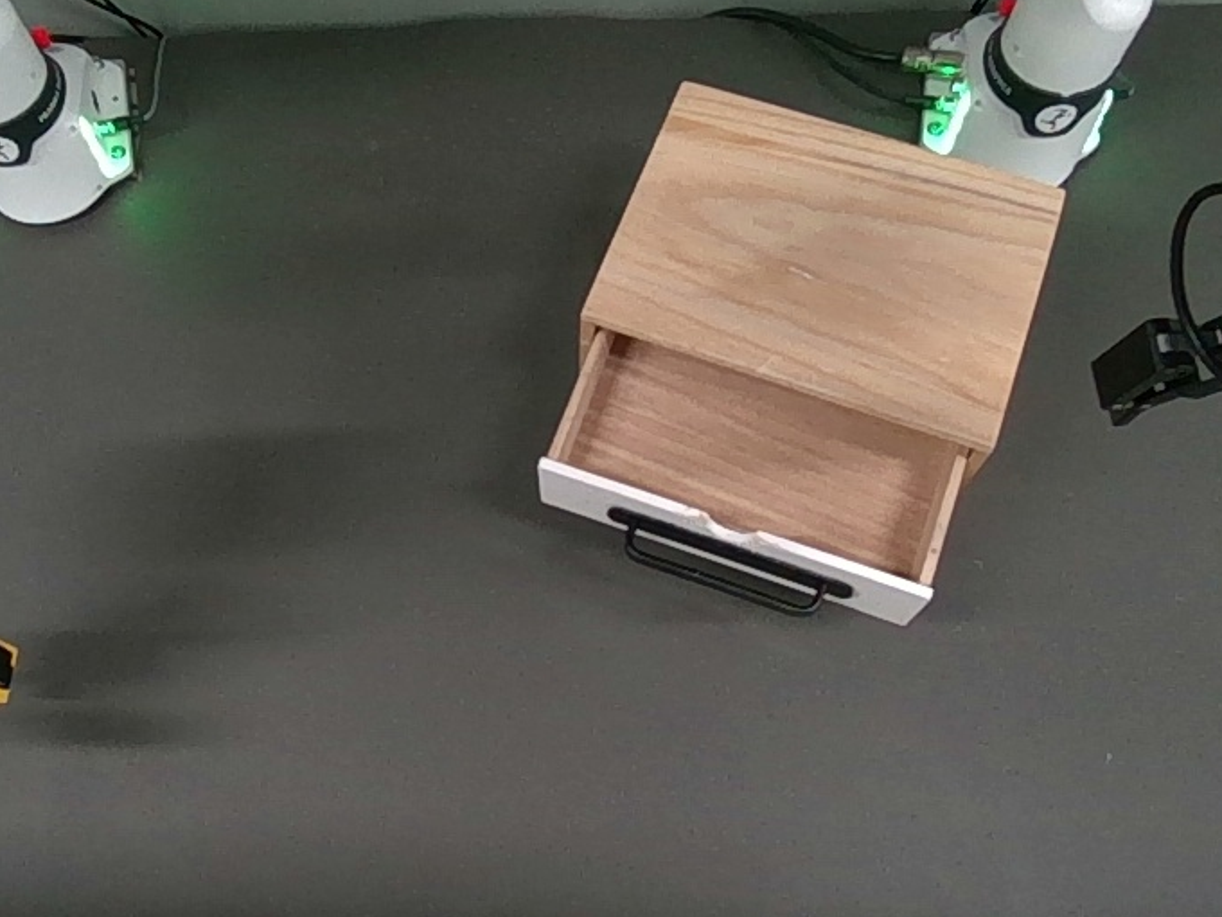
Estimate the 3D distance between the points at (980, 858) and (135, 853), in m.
0.73
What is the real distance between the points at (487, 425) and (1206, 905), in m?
0.76
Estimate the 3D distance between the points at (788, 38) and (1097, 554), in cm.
66.0
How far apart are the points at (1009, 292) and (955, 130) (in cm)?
34.9
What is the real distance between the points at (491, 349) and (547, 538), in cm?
21.4
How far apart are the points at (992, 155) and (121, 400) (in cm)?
91.7
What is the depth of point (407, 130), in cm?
128.0
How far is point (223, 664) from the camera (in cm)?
108.6
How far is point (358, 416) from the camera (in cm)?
117.3
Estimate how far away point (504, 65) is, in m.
1.31
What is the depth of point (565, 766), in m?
1.04
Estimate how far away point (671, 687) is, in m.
1.06
